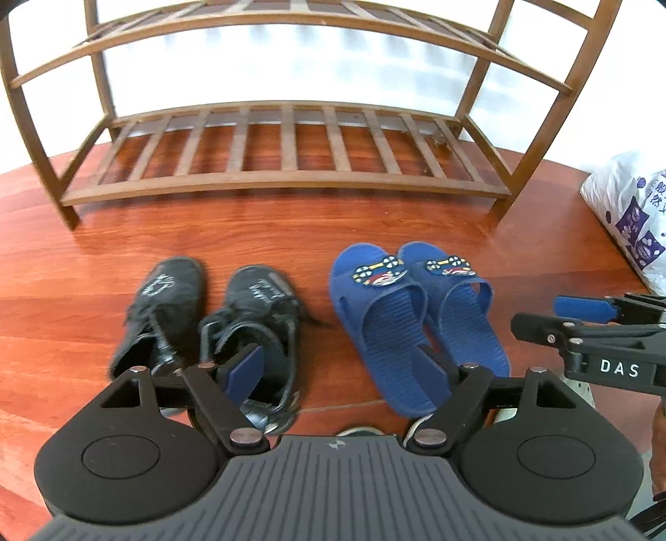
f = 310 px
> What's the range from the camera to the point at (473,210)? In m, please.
0.464
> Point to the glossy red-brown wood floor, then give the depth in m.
(83,266), 0.305 m
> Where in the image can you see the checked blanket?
not in frame
